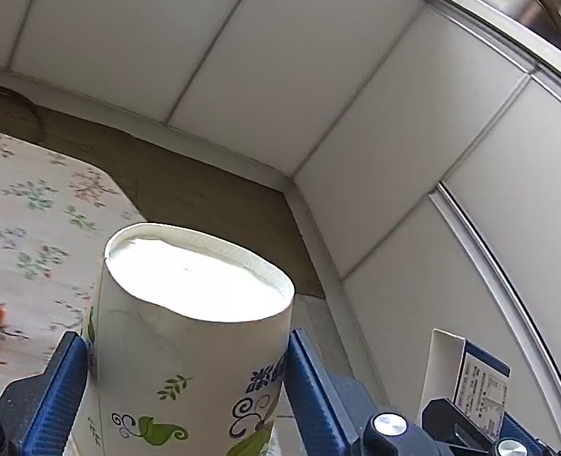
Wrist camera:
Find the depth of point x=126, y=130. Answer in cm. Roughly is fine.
About 100 cm

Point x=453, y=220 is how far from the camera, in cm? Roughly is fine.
About 79 cm

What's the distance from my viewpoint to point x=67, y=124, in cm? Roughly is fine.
About 91 cm

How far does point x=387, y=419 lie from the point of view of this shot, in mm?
About 81 mm

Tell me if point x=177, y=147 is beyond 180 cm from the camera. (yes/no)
No

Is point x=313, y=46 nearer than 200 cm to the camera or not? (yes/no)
Yes

